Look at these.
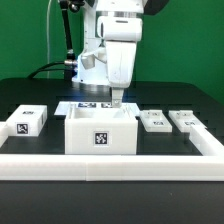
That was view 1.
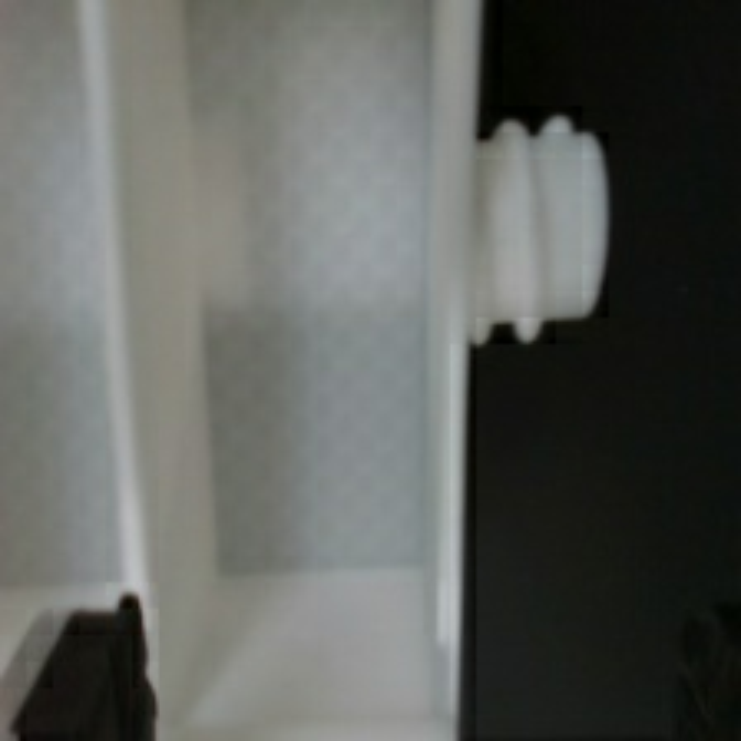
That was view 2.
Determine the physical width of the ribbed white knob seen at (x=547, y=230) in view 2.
0.9 inches
